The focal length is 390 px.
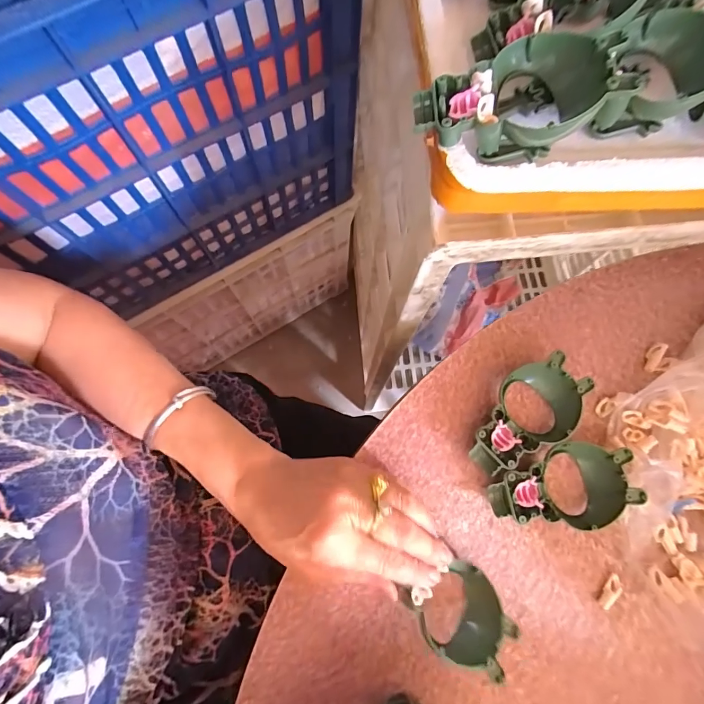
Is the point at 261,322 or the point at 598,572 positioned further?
the point at 261,322

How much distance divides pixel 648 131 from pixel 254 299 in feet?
2.449

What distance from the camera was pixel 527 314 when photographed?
329mm

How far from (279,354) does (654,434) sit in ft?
2.940

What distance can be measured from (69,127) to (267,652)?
0.465 metres

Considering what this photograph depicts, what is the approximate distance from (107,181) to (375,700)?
0.531 meters

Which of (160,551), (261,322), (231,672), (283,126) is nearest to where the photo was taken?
(160,551)

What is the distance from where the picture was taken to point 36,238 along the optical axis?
1.428 ft

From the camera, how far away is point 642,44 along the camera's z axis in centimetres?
22.5

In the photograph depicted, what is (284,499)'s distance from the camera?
257mm

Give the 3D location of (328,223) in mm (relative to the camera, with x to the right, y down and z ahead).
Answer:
(-44, -243, 743)

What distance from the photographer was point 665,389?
300 millimetres

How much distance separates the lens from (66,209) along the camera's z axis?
42.0 centimetres

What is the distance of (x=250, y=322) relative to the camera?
0.961m

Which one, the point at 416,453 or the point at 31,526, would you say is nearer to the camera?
the point at 31,526

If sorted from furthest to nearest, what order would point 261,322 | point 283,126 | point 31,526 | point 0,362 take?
1. point 261,322
2. point 283,126
3. point 0,362
4. point 31,526

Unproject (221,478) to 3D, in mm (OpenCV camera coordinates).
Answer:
(-91, 88, 272)

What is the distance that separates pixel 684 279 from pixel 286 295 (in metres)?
0.753

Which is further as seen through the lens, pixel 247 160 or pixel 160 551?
pixel 247 160

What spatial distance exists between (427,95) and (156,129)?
1.079 ft

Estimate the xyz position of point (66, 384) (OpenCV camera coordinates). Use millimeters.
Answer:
(-203, 23, 278)

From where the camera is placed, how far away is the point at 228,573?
31.1 centimetres

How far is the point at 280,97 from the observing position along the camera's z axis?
441 millimetres
